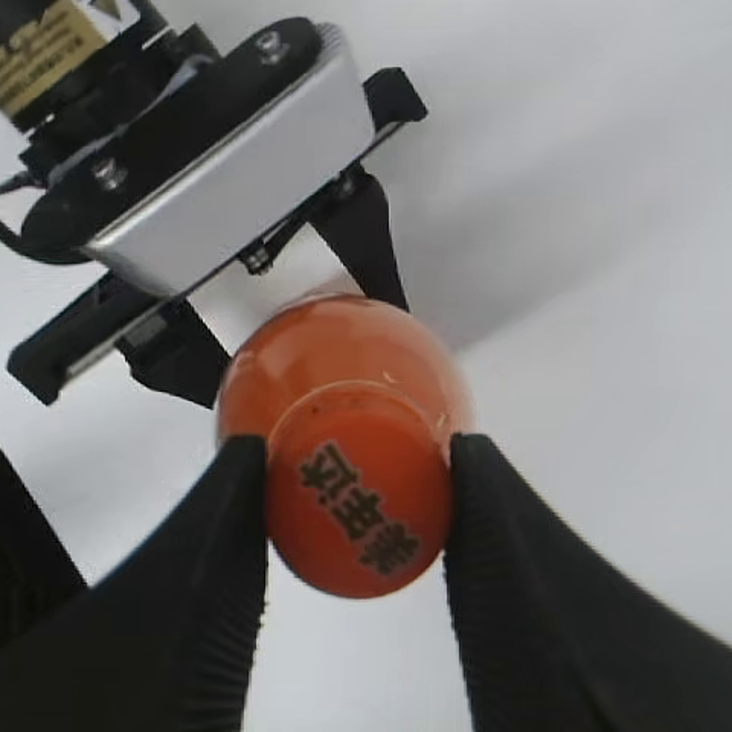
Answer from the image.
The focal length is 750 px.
Query: Operator question: how far should I jog the arm left/right and up/down to center on the label located at (54, 44)?
[A] right 8 centimeters, down 6 centimeters [B] left 8 centimeters, up 6 centimeters [C] right 8 centimeters, up 6 centimeters [D] left 8 centimeters, down 6 centimeters
Result: B
Query: find the forward offset of the label located at (54, 44) from the fingertips along the gripper's axis
[A] 40 centimeters [B] 12 centimeters [C] 27 centimeters [D] 18 centimeters
Result: B
